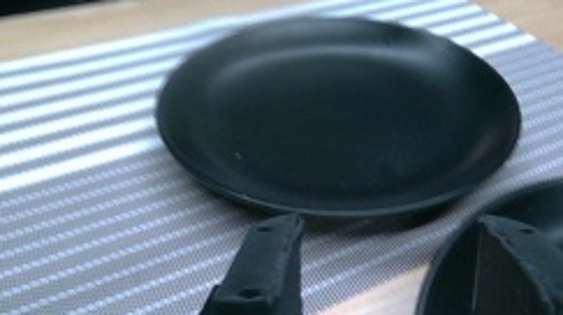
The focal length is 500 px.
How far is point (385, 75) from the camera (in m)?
0.350
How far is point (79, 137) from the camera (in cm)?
30.3
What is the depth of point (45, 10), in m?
1.426
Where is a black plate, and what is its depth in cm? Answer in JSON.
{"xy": [334, 116], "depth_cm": 31.3}
